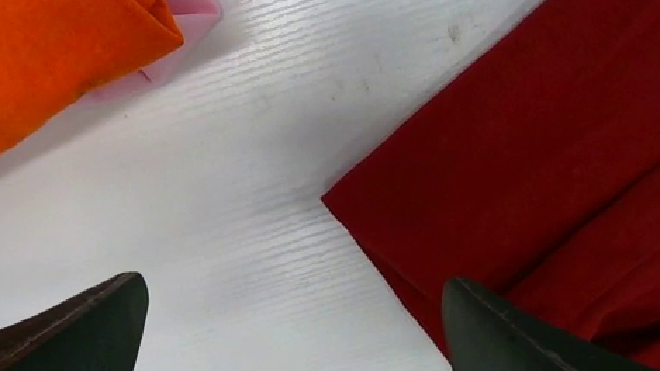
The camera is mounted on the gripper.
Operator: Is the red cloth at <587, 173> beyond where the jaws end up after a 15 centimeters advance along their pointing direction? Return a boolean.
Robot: False
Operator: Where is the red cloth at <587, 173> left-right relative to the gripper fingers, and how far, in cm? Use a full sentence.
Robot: Seen from the wrist camera, the red cloth at <587, 173> is offset from the fingertips by 11.0 centimeters right.
